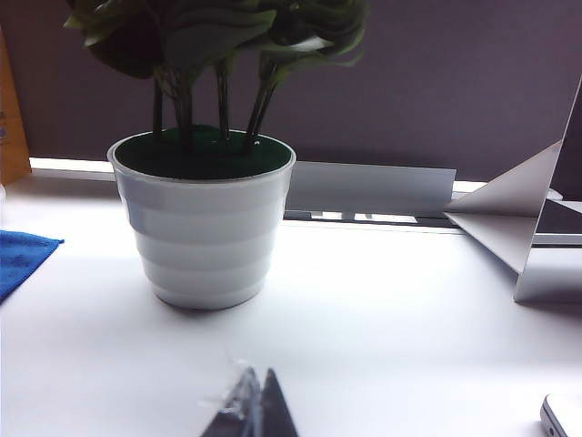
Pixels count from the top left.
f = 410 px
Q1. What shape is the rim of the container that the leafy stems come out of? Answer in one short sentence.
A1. The rim is round.

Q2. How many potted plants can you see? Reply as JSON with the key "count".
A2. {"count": 1}

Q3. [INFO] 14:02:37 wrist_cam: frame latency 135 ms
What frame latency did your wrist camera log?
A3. 135 ms

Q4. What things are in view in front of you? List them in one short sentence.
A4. I can see a leafy plant in a white pot, a blue cloth, a grey-white angular object on the right, part of a small white object at the lower right, and a white tabletop.

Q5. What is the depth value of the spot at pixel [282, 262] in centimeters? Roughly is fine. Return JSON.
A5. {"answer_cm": 46}

